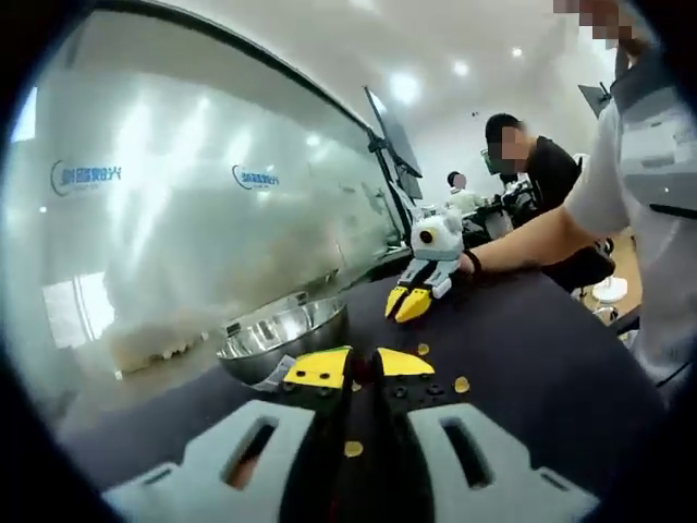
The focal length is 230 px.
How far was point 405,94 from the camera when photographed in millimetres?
2431

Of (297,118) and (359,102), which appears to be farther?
(359,102)

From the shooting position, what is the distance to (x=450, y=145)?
3319mm

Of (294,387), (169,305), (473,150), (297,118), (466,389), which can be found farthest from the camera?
(473,150)

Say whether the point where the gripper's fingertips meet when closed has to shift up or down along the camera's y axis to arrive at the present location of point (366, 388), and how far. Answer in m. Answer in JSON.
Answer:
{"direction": "down", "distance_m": 0.110}

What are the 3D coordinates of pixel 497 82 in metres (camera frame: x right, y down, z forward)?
(2.188, -2.614, 2.286)

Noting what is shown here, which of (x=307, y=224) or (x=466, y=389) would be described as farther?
(x=307, y=224)

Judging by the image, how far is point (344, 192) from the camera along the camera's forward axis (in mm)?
1629

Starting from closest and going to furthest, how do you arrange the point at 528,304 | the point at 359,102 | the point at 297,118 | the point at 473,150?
the point at 528,304, the point at 297,118, the point at 359,102, the point at 473,150

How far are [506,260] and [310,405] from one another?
1.391 feet

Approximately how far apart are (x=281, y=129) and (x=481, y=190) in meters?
3.324

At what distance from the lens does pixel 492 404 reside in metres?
0.134

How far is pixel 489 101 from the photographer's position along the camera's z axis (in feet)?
9.152

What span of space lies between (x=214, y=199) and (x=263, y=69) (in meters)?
1.091

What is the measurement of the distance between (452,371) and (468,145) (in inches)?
155.70

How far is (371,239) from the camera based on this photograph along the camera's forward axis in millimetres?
1876

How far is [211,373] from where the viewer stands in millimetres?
422

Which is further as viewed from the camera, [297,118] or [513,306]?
[297,118]

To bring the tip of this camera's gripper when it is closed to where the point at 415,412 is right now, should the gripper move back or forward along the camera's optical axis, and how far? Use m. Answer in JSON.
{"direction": "back", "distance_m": 0.066}

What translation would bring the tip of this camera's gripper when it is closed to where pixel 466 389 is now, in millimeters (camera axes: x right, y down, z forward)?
(105, 75, 41)

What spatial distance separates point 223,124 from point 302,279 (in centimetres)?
73.9

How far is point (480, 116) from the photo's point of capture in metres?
2.945

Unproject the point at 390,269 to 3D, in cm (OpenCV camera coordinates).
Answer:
(22.2, 10.8, 143.0)

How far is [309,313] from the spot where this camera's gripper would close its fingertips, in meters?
0.270

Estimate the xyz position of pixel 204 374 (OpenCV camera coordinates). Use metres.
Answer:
(-0.379, 0.307, 0.427)

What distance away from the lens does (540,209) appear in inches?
27.47

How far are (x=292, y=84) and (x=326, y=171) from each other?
2.579 ft
